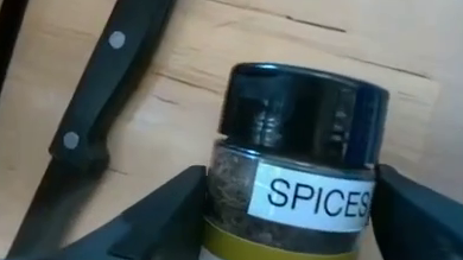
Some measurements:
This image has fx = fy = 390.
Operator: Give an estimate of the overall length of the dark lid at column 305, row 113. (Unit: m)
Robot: 0.038 m.
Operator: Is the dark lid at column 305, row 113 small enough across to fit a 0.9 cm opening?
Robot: No.
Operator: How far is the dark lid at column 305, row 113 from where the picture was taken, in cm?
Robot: 8.3 cm.
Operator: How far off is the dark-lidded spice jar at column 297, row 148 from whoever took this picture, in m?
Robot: 0.083 m.
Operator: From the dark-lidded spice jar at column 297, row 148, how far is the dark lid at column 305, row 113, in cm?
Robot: 0.8 cm.
